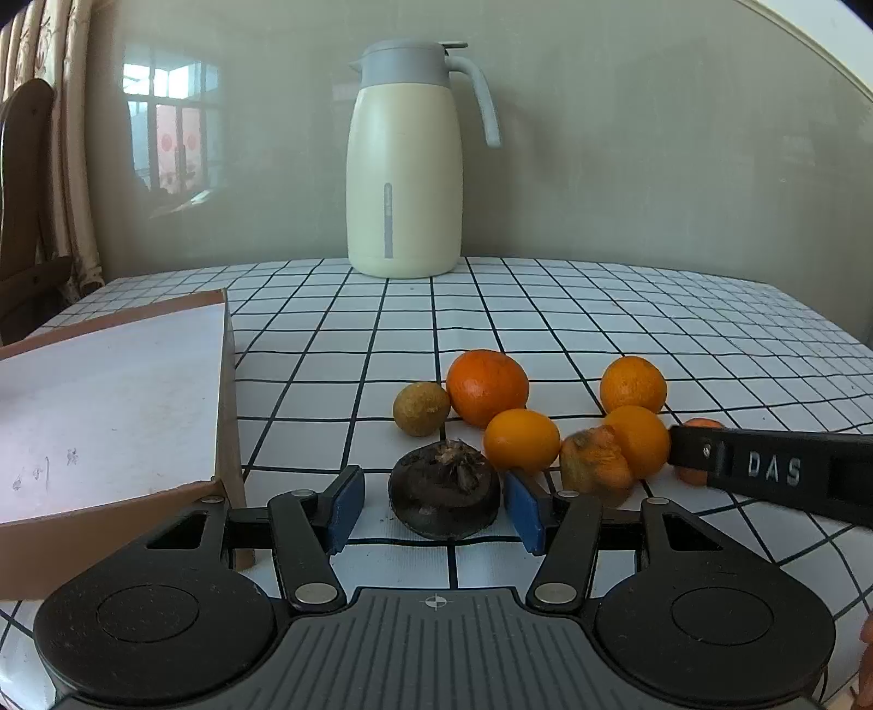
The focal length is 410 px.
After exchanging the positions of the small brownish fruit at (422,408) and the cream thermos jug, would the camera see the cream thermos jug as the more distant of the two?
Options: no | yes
no
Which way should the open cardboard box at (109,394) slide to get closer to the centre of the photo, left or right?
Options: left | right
right
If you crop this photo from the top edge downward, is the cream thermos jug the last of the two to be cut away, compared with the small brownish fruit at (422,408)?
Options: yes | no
no
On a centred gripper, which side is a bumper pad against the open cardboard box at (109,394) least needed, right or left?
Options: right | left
right
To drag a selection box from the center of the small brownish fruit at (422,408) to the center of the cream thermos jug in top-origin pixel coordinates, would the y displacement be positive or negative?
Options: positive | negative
negative
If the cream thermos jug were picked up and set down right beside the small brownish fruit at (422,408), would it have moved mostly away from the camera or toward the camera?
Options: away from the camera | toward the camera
toward the camera
